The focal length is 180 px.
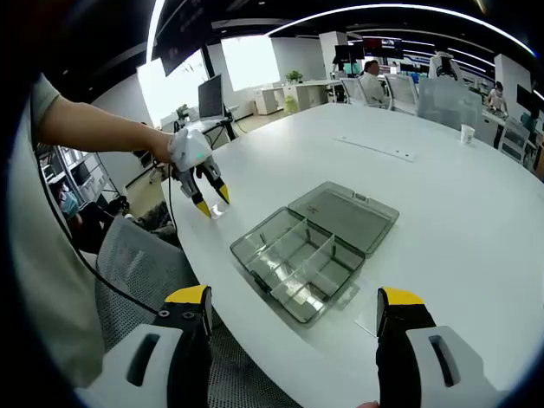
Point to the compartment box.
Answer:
(300, 260)

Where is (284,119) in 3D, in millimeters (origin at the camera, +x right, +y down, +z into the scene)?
(64, -483, 959)

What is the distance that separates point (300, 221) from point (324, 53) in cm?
655.8

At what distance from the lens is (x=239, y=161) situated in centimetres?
62.5

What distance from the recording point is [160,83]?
2898 mm

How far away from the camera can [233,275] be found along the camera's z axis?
0.925 feet

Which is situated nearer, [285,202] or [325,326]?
[325,326]

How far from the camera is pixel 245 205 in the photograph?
0.419 meters

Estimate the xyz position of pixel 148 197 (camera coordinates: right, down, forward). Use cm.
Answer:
(-215.4, -11.7, 265.1)

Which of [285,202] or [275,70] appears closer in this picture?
[285,202]

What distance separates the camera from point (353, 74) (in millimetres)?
2887

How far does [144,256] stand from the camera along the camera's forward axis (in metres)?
0.250

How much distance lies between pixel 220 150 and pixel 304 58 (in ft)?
18.944

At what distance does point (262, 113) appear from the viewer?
4523 millimetres

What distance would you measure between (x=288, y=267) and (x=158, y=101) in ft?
14.990

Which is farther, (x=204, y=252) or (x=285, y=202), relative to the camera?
(x=285, y=202)

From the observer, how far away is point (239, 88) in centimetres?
408.3

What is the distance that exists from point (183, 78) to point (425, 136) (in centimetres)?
460.2
